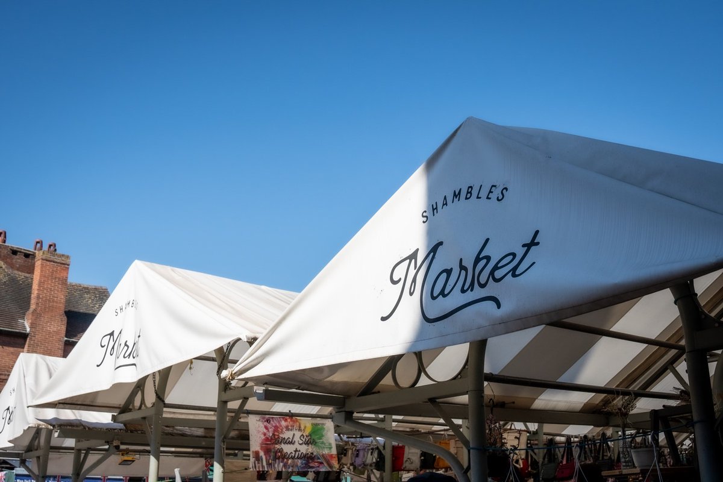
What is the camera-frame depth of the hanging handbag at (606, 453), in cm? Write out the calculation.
Edges: (602, 432), (609, 469)
Actual size across the view ≈ 34.4 cm
Size in the image = √((609 − 602)² + (469 − 432)²) = 38 px
Focal length ≈ 660 px
Distance from the camera = focal length × actual size / size in the image = 660 × 34.4 / 38 = 597.5 cm
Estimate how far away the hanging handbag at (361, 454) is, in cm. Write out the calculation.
Edges: (363, 443), (358, 467)
Actual size across the view ≈ 37.7 cm
Size in the image = √((363 − 358)² + (467 − 443)²) = 25 px
Distance from the camera = focal length × actual size / size in the image = 660 × 37.7 / 25 = 995.3 cm
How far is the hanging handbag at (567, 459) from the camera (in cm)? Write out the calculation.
Edges: (570, 437), (556, 481)
Actual size across the view ≈ 34.6 cm
Size in the image = √((570 − 556)² + (481 − 437)²) = 46 px
Distance from the camera = focal length × actual size / size in the image = 660 × 34.6 / 46 = 496.4 cm
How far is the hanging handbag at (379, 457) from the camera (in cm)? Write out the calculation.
Edges: (381, 448), (379, 471)
Actual size across the view ≈ 35.2 cm
Size in the image = √((381 − 379)² + (471 − 448)²) = 23 px
Distance from the camera = focal length × actual size / size in the image = 660 × 35.2 / 23 = 1010.1 cm
